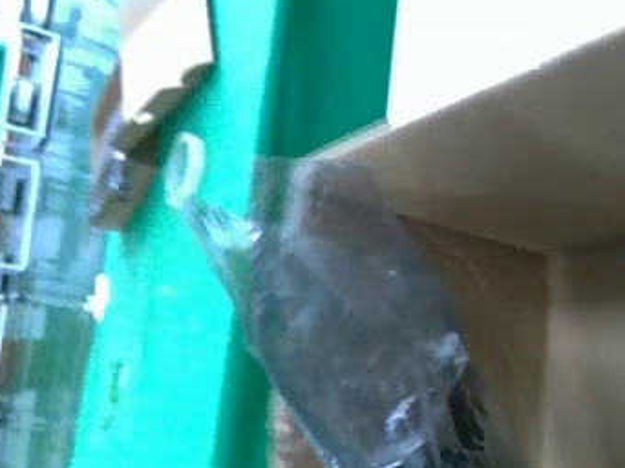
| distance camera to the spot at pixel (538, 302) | 37 cm |
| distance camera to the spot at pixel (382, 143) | 26 cm |
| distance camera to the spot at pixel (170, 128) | 107 cm |
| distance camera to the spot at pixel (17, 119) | 647 cm |
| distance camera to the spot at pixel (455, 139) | 24 cm |
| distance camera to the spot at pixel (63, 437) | 444 cm |
